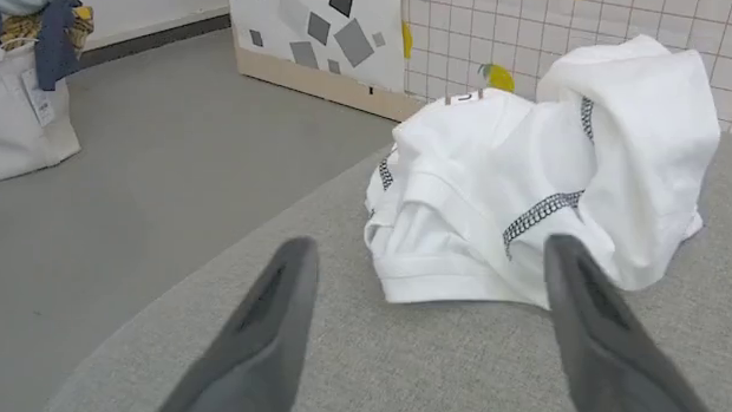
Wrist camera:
Q: Any idea how far the point at <58, 25> is from the point at <723, 45>? Answer in inches.
A: 49 in
Q: Any idea how far the point at <167, 218> is from the point at <412, 295>? Answer in inches.
A: 36 in
Q: Any idea how far the point at <512, 228> is from the point at <151, 227>? Answer in inches.
A: 37 in
Q: The point at <512, 228> is how far from the camera? Answer in inches.
A: 11 in
Q: Say the depth of the point at <151, 227>. Answer in inches.
A: 43 in
Q: What's the z-distance of the point at <412, 295> from the camera? Answer in inches.
A: 12 in
Q: For the point at <723, 45> and the point at <167, 218>, whose distance to the camera is larger?
A: the point at <167, 218>
